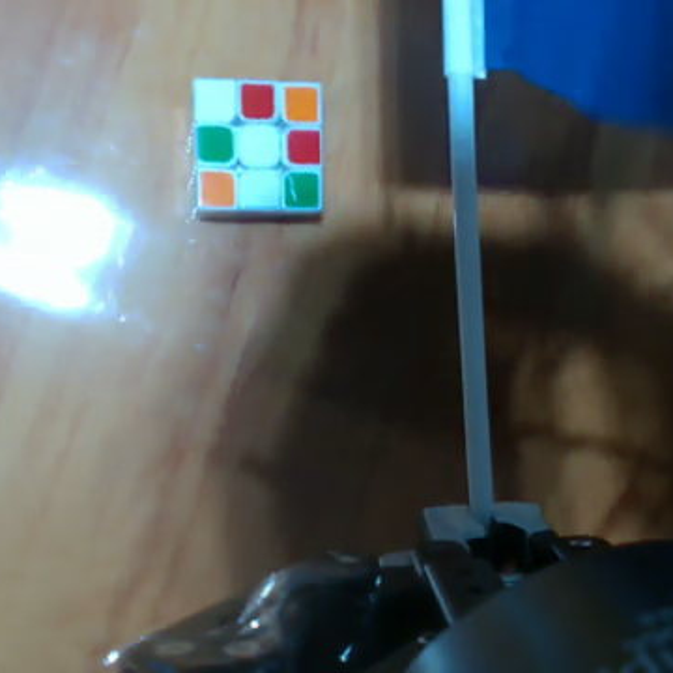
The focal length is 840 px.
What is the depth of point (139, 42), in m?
0.404
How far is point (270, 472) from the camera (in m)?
0.434
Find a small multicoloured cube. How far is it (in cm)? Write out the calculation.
Position in the image: (258, 118)
Endpoints: (257, 81), (257, 215)
Size in pixels = 215 − 81 = 134 px
True size ≈ 5.7 cm
Depth = focal length × true size ÷ size in pixels = 840 × 5.7 ÷ 134 = 35.7 cm
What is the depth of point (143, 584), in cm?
42.6
